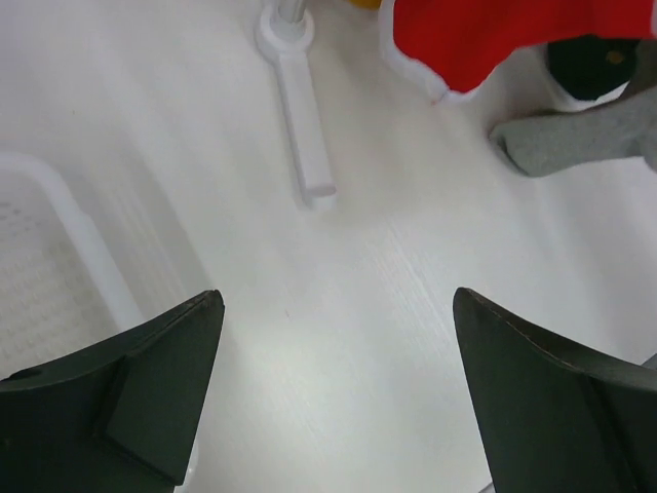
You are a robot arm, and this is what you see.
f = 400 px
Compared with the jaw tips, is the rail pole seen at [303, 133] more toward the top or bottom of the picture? top
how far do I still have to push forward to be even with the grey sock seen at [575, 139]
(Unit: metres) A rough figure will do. about 0.26m
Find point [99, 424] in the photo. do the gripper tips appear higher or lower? higher
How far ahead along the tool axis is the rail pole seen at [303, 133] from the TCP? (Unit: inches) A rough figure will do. about 10in
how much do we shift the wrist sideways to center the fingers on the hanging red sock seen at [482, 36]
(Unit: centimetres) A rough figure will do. 11cm right
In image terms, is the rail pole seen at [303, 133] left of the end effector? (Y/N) Y
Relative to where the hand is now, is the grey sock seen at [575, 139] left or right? right
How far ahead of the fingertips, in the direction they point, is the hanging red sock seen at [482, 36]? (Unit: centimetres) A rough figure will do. about 23cm
